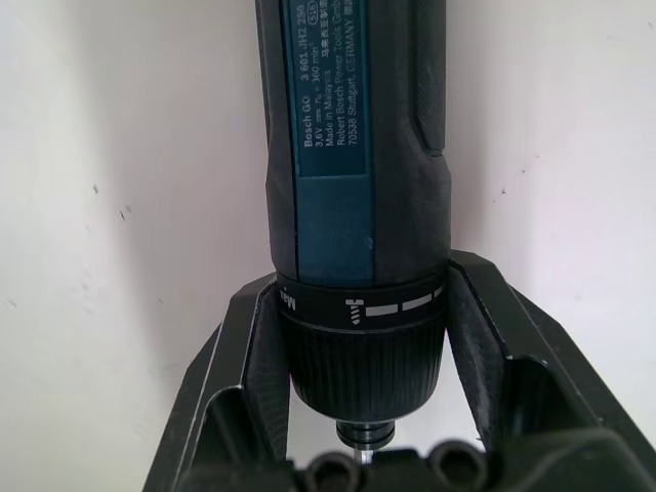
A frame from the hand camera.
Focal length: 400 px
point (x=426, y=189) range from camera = 7 centimetres
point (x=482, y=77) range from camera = 9 centimetres
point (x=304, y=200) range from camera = 7 centimetres
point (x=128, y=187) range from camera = 11 centimetres
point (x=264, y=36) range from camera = 7 centimetres
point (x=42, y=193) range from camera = 12 centimetres
